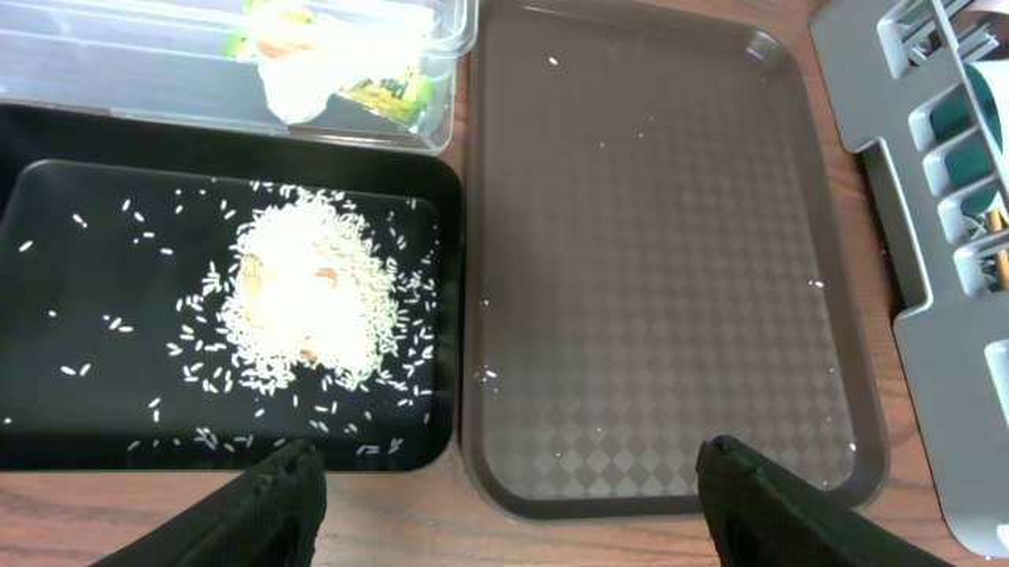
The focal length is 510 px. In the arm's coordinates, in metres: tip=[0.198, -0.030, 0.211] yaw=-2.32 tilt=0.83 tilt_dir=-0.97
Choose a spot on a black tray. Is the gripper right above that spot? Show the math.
Black tray: pixel (82, 163)
Going straight down, the gripper lands at: (419, 467)
Offset right in the picture ~ -0.216 m
Offset up in the picture ~ 0.172 m
Picture right, in the arm's axes = (cos(yaw), sin(yaw)) = (cos(-2.32), sin(-2.32)) = (-0.681, -0.732)
Picture up, in the arm's axes = (-sin(yaw), cos(yaw)) = (0.732, -0.681)
Move = offset right * picture right + offset up * picture up = -0.216 * (-0.681, -0.732) + 0.172 * (0.732, -0.681) = (0.273, 0.041) m
Goal = tip + move = (0.198, -0.030) + (0.273, 0.041) = (0.471, 0.011) m
Length of the move = sqrt(0.273**2 + 0.041**2) = 0.276 m
Lined up (within 0.02 m)? 0.276 >= 0.02, so no
